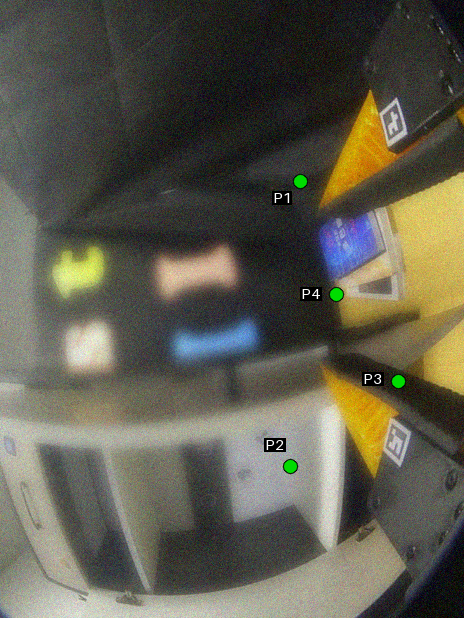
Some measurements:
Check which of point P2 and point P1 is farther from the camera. Point P1 lies farther out.
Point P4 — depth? Somewhere near 985 mm.
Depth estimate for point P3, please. The camera is 95 mm from point P3.
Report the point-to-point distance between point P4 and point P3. I'd say 966 mm.
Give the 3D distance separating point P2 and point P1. Close to 940 mm.
